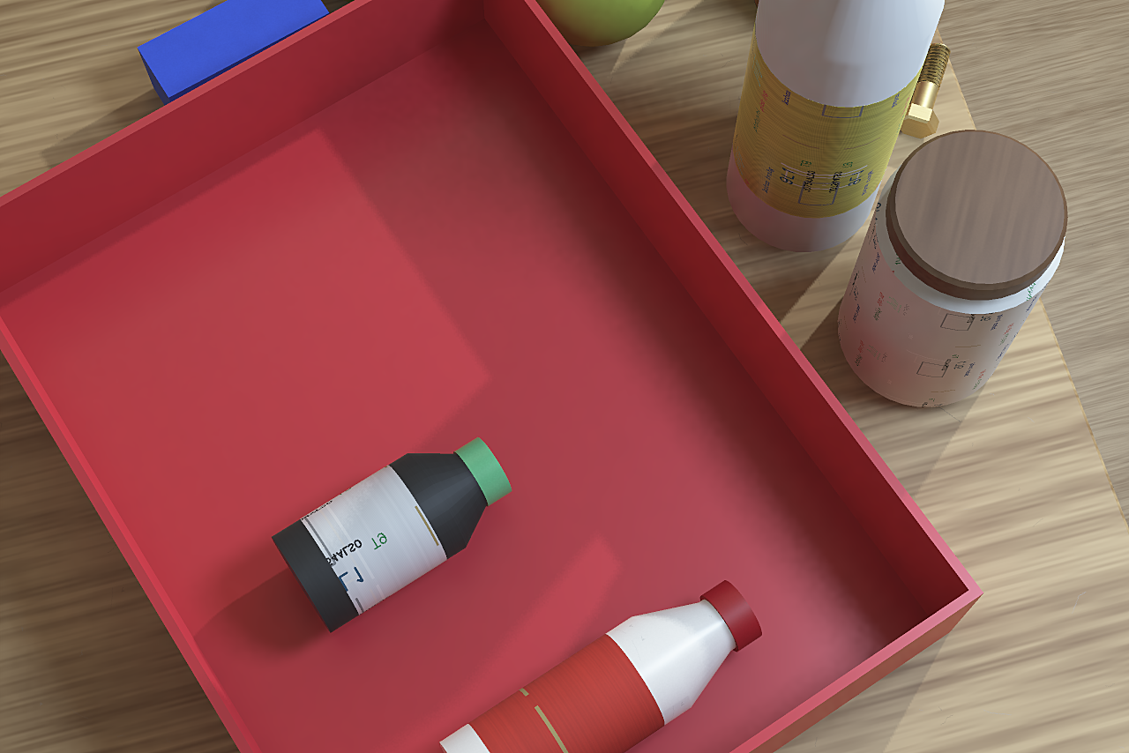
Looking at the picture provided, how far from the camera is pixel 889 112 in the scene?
820 millimetres

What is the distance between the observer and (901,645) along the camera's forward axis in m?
0.796

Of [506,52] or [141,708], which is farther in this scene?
[506,52]

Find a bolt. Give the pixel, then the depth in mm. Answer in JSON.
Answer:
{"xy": [926, 93], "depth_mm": 957}

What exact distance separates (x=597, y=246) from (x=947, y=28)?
1.042 meters

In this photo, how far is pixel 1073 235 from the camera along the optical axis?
179.4cm

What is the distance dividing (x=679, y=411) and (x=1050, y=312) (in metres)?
0.950

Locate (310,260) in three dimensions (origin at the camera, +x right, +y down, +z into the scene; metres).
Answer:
(-0.127, -0.058, 0.937)

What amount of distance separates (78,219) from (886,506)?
0.412 m

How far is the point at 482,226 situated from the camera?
94.4cm

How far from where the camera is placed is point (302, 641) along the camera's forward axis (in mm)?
869

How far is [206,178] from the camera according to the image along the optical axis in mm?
953

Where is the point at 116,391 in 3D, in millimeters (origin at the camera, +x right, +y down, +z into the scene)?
(-218, 7, 912)

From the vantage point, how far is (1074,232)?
5.890 feet

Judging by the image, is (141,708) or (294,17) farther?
(294,17)

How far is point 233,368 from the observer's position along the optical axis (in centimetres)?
91.6

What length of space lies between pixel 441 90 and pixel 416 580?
0.261 meters
